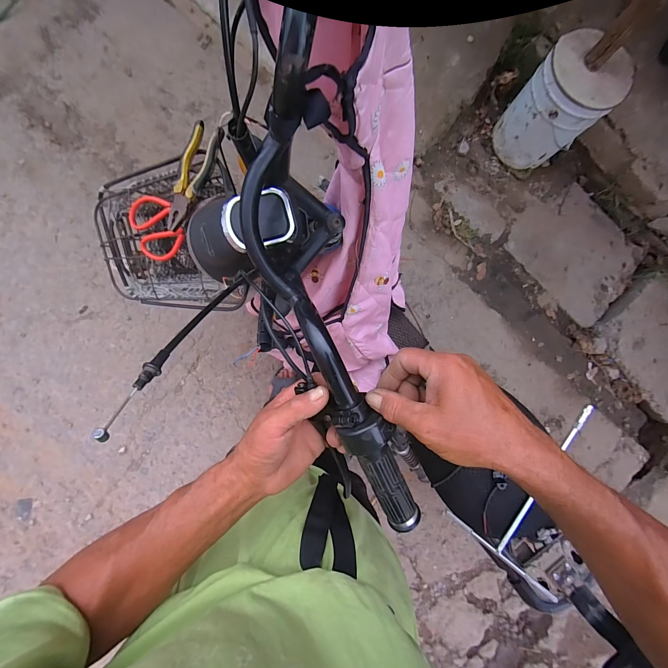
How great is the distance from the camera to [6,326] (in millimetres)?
1210

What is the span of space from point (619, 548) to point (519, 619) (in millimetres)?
1921

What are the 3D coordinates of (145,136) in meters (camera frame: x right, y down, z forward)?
(-0.803, -0.844, 1.334)

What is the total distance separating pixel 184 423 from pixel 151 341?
35.7cm

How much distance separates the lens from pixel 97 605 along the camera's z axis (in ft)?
0.87

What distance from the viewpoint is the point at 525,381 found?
1472 millimetres

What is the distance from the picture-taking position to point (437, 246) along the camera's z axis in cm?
141.4

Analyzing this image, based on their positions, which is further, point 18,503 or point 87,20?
point 87,20

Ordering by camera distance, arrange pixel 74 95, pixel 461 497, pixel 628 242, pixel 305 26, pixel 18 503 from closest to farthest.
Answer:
pixel 305 26
pixel 461 497
pixel 18 503
pixel 74 95
pixel 628 242

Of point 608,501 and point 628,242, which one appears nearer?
point 608,501

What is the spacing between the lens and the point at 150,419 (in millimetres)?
1264

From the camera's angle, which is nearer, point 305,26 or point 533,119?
point 305,26

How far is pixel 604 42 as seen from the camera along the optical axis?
1038 millimetres

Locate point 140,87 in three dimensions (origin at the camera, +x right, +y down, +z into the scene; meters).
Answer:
(-0.833, -1.064, 1.346)

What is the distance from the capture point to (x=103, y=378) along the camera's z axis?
123.6 cm

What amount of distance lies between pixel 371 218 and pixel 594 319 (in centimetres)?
159.0

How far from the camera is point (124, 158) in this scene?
1307 millimetres

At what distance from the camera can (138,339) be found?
1.26 metres

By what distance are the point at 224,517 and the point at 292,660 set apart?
0.13m

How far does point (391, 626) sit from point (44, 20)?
229.4cm

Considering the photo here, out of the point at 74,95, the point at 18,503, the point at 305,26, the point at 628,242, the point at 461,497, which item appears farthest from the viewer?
the point at 628,242

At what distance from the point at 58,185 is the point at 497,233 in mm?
1885

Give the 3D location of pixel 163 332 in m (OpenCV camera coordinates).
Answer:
(-0.691, -0.008, 1.264)
